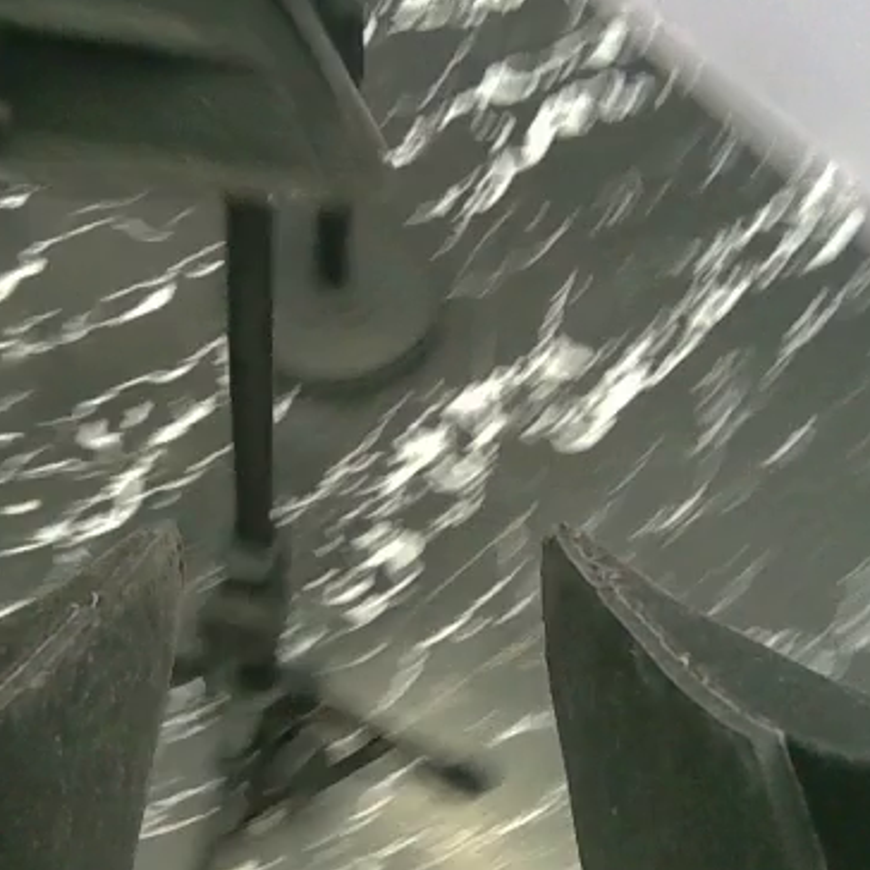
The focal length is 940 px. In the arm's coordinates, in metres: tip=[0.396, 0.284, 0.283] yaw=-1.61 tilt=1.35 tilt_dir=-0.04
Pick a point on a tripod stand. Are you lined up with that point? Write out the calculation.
Tripod stand: at (280, 758)
Spot straight below the gripper: (368, 776)
Error right in the image ≈ -0.036 m
Error up in the image ≈ 0.007 m
Image right, in the arm's axes = (cos(yaw), sin(yaw)) = (cos(-1.61), sin(-1.61)) = (-0.039, -0.999)
Image up, in the arm's axes = (-sin(yaw), cos(yaw)) = (0.999, -0.039)
Move = error right * image right + error up * image up = -0.036 * (-0.039, -0.999) + 0.007 * (0.999, -0.039) = (0.008, 0.036) m
Goal = tip + move = (0.396, 0.284) + (0.008, 0.036) = (0.404, 0.320) m
Distance to move = sqrt(0.008^2 + 0.036^2) = 0.037 m
Lined up (within 0.02 m)? 0.037 >= 0.02, so no
